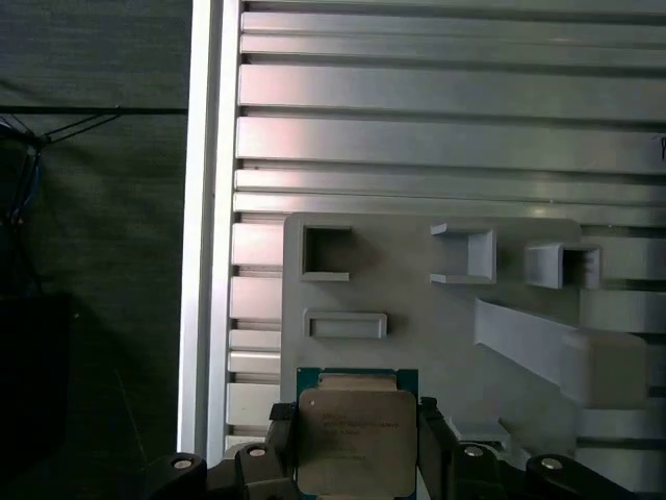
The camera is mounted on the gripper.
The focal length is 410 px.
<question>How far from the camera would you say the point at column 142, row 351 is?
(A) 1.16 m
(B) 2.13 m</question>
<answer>(A)</answer>
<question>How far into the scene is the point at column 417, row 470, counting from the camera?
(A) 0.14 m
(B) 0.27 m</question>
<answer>(A)</answer>
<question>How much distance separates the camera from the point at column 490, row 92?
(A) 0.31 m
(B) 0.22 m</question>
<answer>(A)</answer>
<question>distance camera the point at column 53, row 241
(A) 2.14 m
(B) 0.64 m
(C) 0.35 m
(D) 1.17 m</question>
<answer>(D)</answer>
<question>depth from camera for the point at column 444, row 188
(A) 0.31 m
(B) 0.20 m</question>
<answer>(A)</answer>
